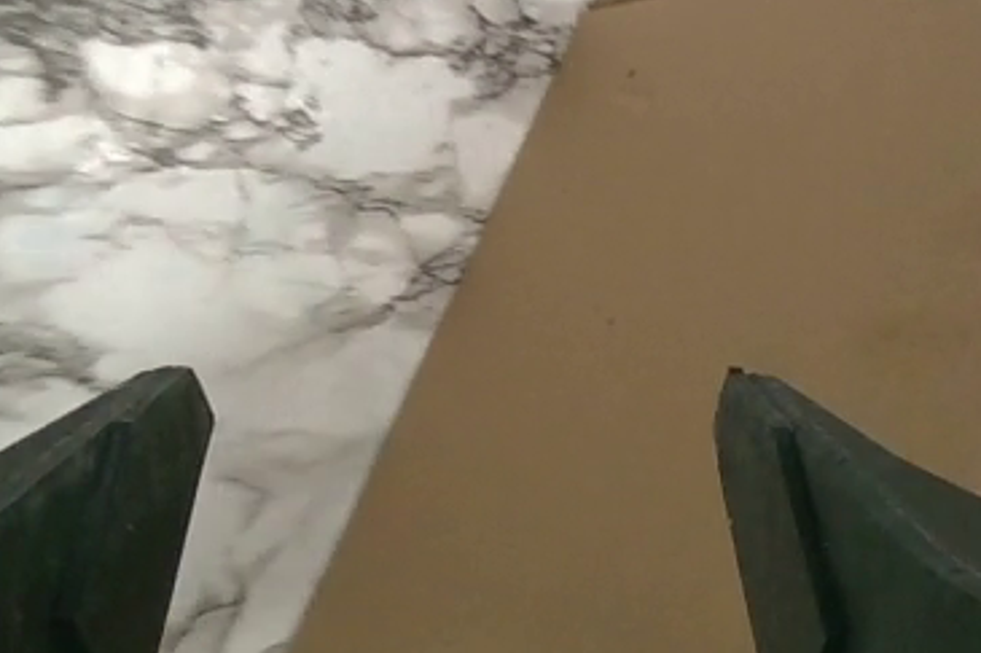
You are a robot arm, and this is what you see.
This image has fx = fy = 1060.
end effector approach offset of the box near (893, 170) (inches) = 3.6
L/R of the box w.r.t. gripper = right
